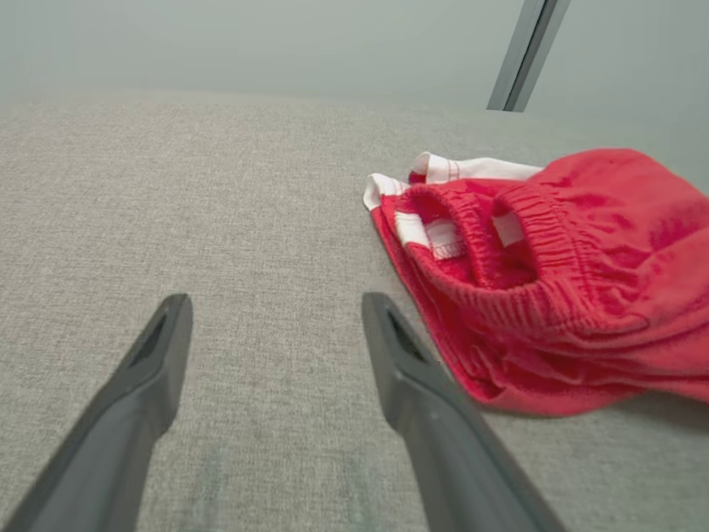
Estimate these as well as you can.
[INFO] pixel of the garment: [583, 282]
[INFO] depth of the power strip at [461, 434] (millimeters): Can't see any power strip
